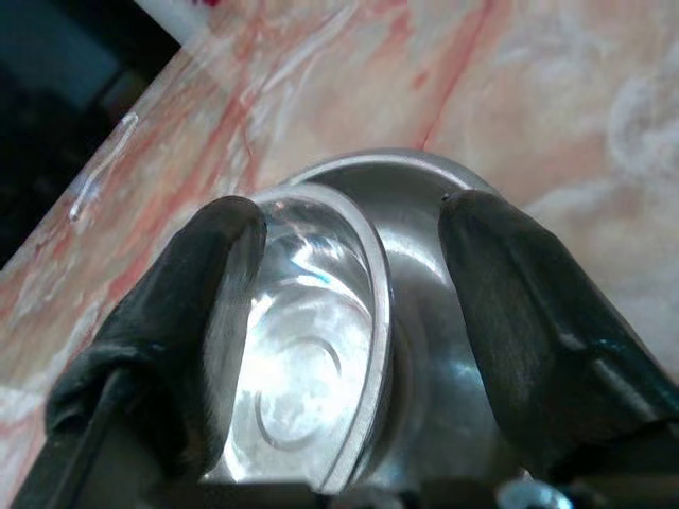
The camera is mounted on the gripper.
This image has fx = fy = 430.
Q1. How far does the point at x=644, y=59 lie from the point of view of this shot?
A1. 15.9 cm.

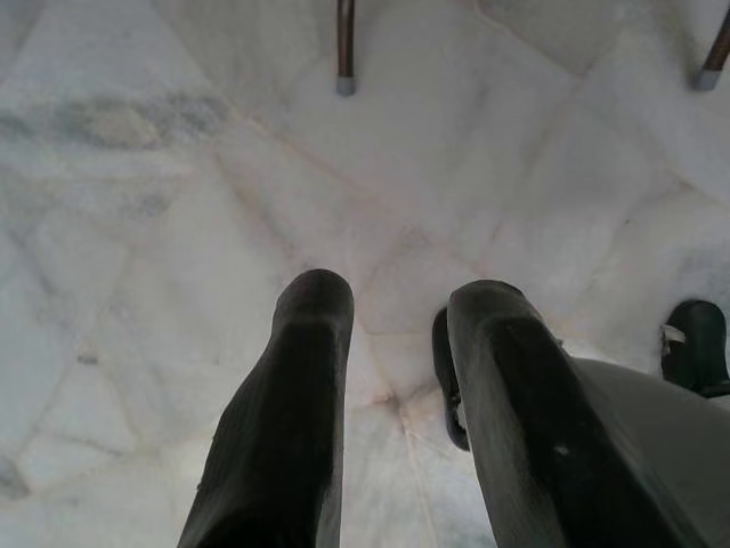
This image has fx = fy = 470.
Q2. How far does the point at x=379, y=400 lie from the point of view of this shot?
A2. 63.3 cm.

